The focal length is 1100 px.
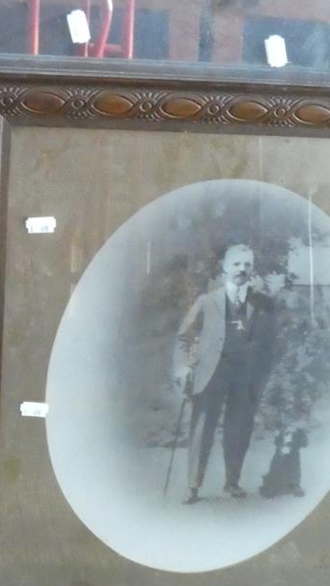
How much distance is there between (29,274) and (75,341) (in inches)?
2.5

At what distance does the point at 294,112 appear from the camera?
785 mm

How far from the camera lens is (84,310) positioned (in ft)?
2.70

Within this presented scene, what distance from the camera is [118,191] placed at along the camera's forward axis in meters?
0.79

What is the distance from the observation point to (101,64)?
2.44ft

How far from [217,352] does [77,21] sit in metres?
0.27

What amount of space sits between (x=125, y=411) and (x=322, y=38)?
32 centimetres

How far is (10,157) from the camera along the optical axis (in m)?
0.77

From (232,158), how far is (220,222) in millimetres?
50

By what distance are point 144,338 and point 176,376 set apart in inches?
1.6

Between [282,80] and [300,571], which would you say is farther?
[300,571]

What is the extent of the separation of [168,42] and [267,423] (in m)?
0.31

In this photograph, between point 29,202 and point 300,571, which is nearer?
point 29,202

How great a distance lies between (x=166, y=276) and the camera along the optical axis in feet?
2.70

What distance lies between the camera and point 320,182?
0.82 meters

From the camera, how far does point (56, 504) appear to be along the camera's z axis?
0.88 m

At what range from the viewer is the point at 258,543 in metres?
0.92

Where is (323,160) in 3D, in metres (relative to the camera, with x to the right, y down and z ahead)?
(0.12, -0.10, 0.81)

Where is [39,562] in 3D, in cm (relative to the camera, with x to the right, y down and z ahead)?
(-10, 21, 89)

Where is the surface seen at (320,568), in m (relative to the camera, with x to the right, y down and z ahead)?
(0.13, 0.23, 0.95)
